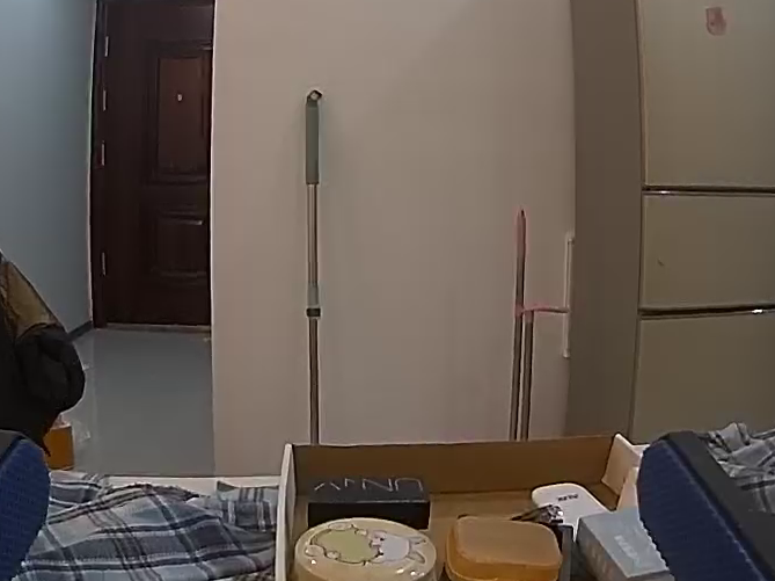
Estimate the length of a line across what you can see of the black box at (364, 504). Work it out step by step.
Actual size ≈ 6.8 cm
Edge pixels: (307, 504), (430, 504)
Size in pixels = 430 - 307 = 123 px
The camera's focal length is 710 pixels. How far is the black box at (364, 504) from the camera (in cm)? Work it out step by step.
Distance = focal length · actual size / size in pixels = 710 · 6.8 / 123 = 39.3 cm
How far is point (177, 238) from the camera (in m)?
4.437
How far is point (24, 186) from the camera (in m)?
3.425
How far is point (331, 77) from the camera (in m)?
1.803
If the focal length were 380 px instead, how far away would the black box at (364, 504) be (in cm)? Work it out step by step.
Distance = focal length · actual size / size in pixels = 380 · 6.8 / 123 = 21.0 cm
